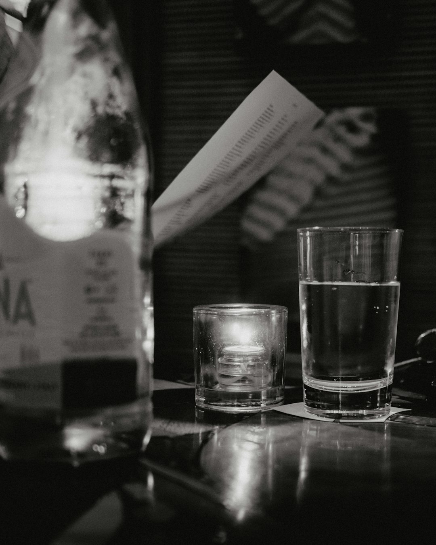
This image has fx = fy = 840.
Operator: Nearer to camera: the clear drinking glass @ (347, 319), or the point at (116, 439)?
Robot: point at (116, 439)
Operator: Estimate depth: the glass rim @ (349, 230). Use millimetres. Digits only.
Robot: 565
Operator: The white paper napkin @ (304, 413) — depth (millimetres)? Digits only.
Robot: 573
Operator: What's the distance from my viewpoint to the point at (429, 91) (millimetres)? Digits only.
Robot: 798
Operator: How far is the clear drinking glass @ (347, 319) to the glass rim @ (349, 230) (millimetres)? Digits only.
Robot: 60
